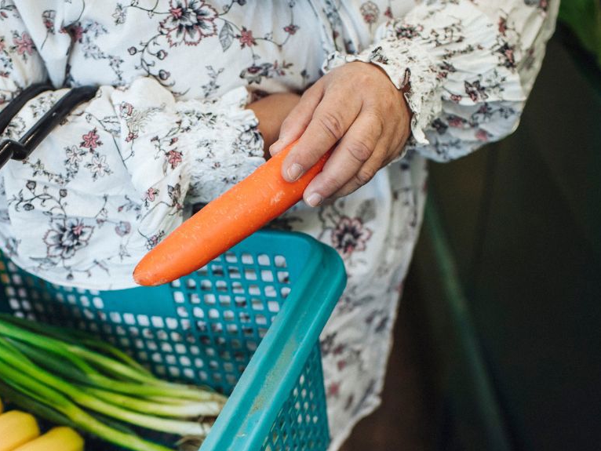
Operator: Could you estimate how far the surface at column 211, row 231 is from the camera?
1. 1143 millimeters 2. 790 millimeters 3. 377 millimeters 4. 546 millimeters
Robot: 2. 790 millimeters
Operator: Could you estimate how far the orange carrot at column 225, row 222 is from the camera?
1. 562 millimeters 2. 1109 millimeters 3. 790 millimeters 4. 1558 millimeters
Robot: 3. 790 millimeters
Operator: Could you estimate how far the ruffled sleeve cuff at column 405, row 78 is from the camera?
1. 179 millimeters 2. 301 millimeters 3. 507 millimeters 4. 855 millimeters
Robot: 4. 855 millimeters
